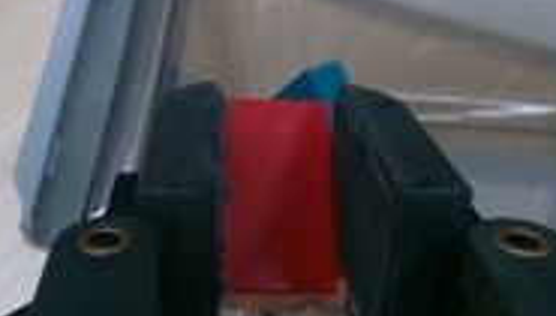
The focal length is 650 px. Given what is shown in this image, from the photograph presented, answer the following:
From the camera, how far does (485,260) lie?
0.072m

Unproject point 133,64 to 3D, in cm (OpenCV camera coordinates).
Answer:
(-3.3, -2.2, 14.7)

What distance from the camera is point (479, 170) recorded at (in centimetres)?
27.1

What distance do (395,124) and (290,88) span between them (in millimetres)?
160

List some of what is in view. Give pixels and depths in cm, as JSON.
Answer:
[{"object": "glossy red block", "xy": [278, 197], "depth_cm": 10.9}]

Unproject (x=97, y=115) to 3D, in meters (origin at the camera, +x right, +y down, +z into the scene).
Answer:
(-0.043, -0.010, 0.152)

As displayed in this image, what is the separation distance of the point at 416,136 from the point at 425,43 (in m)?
0.217

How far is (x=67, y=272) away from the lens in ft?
0.221

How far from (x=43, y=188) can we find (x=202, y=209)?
7.5 centimetres

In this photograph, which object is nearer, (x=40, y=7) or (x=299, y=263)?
(x=299, y=263)

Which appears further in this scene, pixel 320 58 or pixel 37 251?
pixel 320 58

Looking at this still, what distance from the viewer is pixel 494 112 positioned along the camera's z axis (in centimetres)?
28.2

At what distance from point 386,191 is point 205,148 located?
0.024 m

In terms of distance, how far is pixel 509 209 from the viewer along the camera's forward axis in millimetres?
263

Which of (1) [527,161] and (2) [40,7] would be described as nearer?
(1) [527,161]

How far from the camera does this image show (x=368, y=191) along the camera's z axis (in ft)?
0.295

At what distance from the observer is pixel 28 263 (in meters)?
0.258

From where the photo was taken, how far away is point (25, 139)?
143 mm
